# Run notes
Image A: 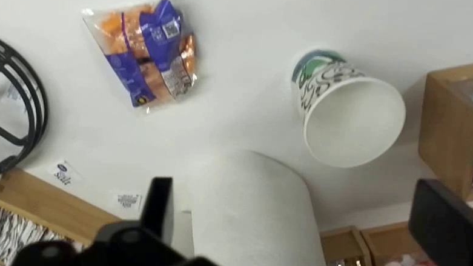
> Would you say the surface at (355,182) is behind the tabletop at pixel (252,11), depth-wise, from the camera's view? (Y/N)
Y
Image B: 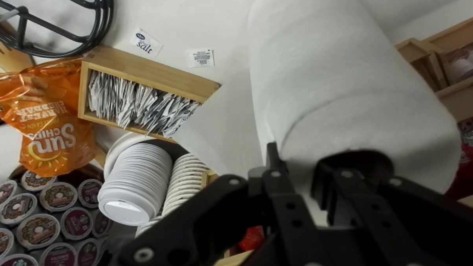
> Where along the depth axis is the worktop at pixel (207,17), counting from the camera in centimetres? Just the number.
39.0
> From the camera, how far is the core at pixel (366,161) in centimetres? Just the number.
14.4
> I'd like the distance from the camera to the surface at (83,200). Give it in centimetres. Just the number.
48.9
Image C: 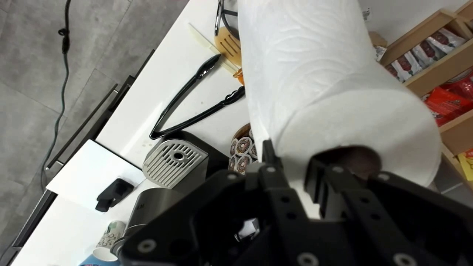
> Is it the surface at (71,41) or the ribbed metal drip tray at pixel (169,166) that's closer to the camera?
ribbed metal drip tray at pixel (169,166)
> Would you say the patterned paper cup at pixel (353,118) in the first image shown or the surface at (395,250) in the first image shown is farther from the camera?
surface at (395,250) in the first image shown
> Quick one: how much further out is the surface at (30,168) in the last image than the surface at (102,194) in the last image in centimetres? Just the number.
118.9
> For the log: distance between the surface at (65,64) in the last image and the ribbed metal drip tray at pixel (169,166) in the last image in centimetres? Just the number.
121.3
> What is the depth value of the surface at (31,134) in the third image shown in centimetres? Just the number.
186.0
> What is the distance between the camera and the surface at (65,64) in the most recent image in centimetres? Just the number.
154.3
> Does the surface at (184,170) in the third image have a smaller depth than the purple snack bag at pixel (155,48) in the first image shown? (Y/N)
N
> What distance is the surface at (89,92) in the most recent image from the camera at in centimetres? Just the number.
164.6
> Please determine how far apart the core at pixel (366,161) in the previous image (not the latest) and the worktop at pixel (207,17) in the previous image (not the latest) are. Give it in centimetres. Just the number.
31.6
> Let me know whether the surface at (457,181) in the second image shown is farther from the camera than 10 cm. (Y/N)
Y
